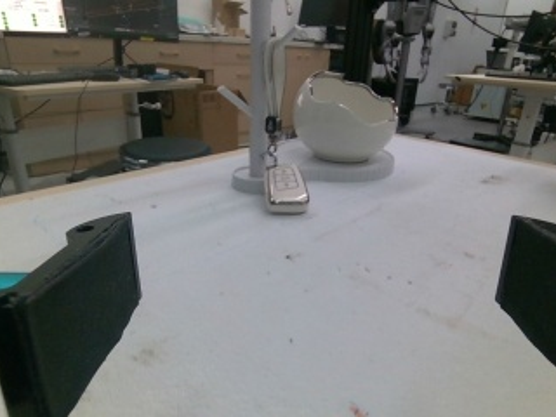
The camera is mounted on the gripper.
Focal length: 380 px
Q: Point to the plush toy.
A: I can't spot any plush toy.
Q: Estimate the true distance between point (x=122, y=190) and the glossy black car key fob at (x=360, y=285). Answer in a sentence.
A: I can't answer that: there isn't a glossy black car key fob in the photo.
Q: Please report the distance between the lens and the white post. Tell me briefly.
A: Its depth is about 0.379 m.
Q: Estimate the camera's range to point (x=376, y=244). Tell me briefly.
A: About 0.314 m from the camera.
